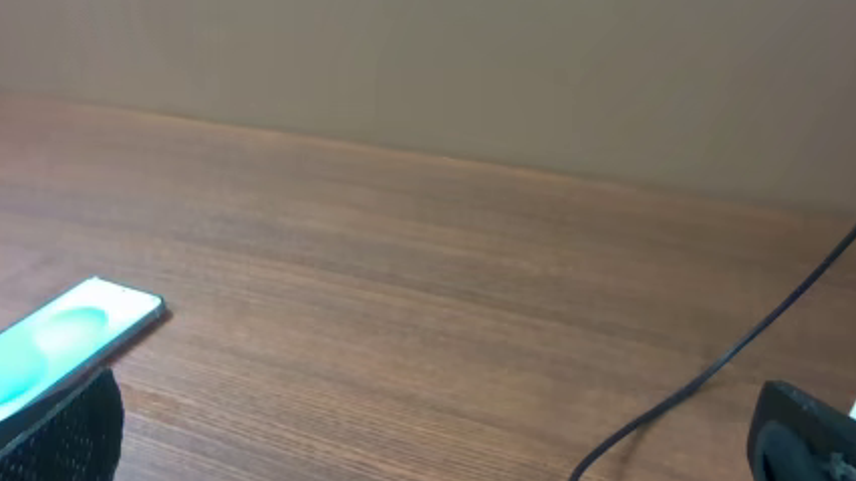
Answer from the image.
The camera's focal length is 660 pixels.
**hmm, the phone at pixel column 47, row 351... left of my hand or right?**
left

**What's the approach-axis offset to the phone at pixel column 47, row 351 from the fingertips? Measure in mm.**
218

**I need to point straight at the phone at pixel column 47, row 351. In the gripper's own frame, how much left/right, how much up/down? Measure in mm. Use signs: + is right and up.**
[-222, -174]

